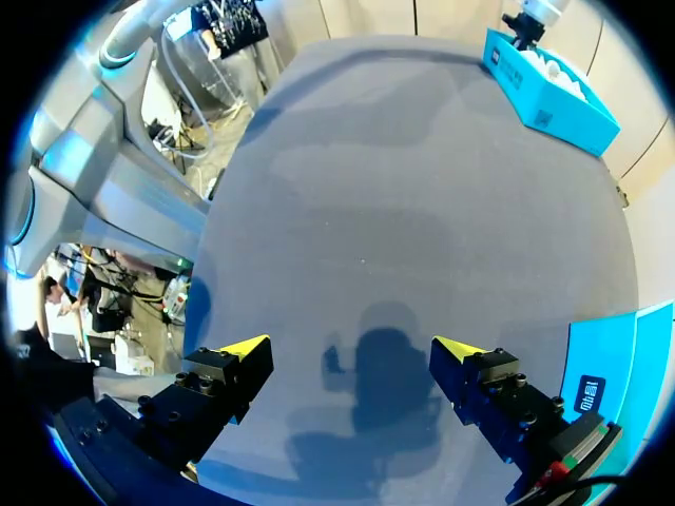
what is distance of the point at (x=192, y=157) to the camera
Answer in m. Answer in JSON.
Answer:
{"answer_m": 1.640}
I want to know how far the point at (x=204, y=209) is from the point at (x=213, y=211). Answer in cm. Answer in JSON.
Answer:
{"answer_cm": 38.6}
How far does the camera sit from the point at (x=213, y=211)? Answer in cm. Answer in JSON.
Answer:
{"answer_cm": 36.5}
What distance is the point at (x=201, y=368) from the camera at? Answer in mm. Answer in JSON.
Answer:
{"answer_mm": 62}
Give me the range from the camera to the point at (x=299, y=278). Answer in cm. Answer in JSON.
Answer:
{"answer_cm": 29.6}
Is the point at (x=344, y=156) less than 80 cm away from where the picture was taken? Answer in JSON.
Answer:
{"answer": true}
